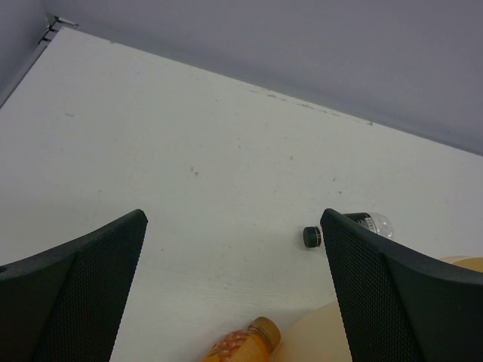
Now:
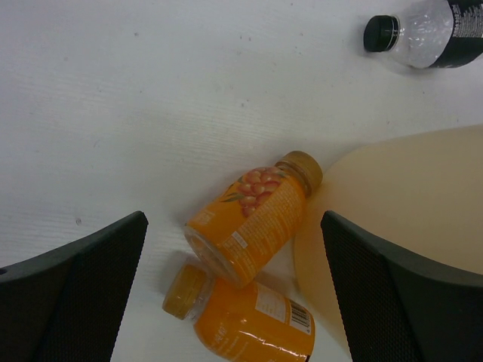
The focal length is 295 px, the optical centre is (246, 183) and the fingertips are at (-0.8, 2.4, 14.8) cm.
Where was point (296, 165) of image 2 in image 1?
[260, 327]
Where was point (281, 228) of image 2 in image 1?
out of view
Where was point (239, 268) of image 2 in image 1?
out of view
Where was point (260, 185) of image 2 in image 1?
[232, 341]
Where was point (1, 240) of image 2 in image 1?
out of view
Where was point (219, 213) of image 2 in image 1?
out of view
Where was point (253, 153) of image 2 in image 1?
[234, 321]
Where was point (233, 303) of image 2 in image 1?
out of view
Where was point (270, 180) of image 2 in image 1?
[239, 338]
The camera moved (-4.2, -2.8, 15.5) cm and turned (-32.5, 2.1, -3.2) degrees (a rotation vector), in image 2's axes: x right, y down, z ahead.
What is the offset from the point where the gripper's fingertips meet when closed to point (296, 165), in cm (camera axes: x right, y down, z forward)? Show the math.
Same point in image 1: (260, 327)
Lens distortion: small
Without the rotation = (260, 327) rotated by (32.5, -2.1, 3.2) degrees = (245, 150)
Parallax in x = 245 - 296 = -51 px
Pixels from centre = 245 - 246 = -1 px
Depth = (focal length * move right - pixels from centre * move ahead) / parallax = (295 * (-4.2) - (-1) * 15.5) / (-51) = (-1239 - (-15.5)) / (-51) = -1223.5 / (-51) = 24.0 cm
Right of the camera = (x - centre x) * depth / focal length = (296 - 246) * 24.0 / 295 = 4.1 cm
Down from the camera = (y - centre y) * depth / focal length = (165 - 183) * 24.0 / 295 = -1.5 cm
From the fingertips = (right, down, depth) - fingertips = (4.1, -1.5, 24.0) - (-0.8, 2.4, 14.8) = (4.9, -3.9, 9.2) cm
Between the fingers? no
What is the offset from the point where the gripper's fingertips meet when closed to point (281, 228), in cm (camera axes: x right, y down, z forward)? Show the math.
Same point in image 1: out of view, so can't triangulate
Depth ≈ 20.9 cm
Right of the camera = (x - centre x) * depth / focal length = (281 - 246) * 20.9 / 295 = 2.5 cm
Down from the camera = (y - centre y) * depth / focal length = (228 - 183) * 20.9 / 295 = 3.2 cm
From the fingertips = (right, down, depth) - fingertips = (2.5, 3.2, 20.9) - (-0.8, 2.4, 14.8) = (3.3, 0.8, 6.1) cm
Between the fingers? no
